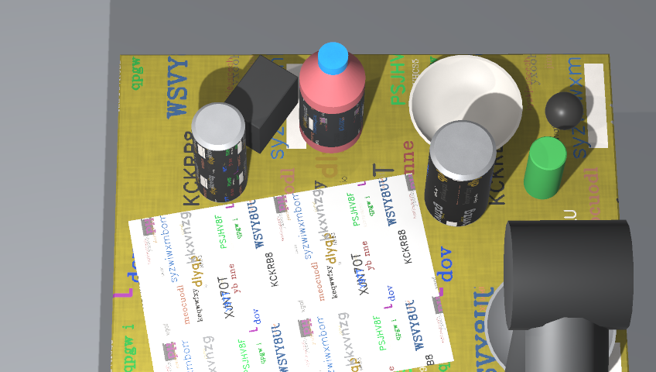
The depth at the ball @ (564, 111) is 256 centimeters.
The depth at the bowl @ (466, 98) is 260 centimeters.
The camera sees the cylinder @ (544, 167) at a depth of 249 centimeters.
